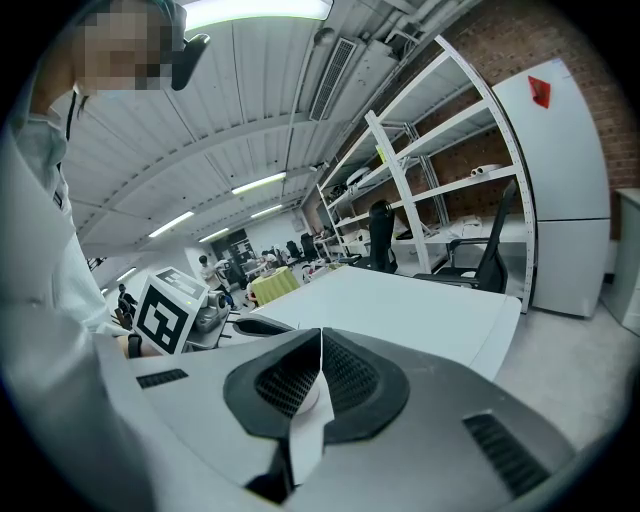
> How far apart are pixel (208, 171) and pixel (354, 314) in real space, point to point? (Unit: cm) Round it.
~339 centimetres
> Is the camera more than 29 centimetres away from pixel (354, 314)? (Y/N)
Y
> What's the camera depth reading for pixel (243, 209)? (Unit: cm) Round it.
~471 centimetres
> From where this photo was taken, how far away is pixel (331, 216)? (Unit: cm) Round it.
~326 centimetres
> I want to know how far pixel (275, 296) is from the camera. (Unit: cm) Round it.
~201 centimetres
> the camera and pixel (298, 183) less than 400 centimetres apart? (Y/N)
N
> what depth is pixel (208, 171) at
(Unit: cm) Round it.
~226 centimetres
